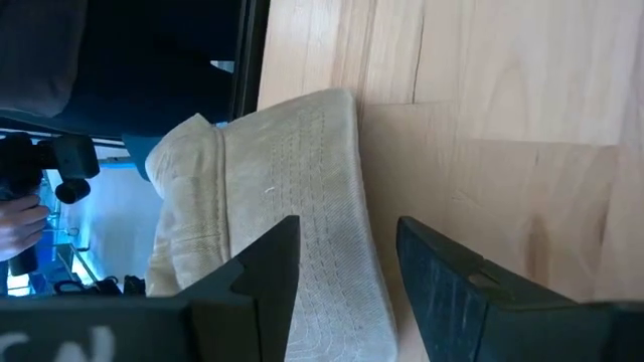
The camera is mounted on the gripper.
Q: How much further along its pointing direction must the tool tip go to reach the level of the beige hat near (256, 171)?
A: Still 0.043 m.
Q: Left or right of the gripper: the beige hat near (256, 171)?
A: Left for the beige hat near (256, 171).
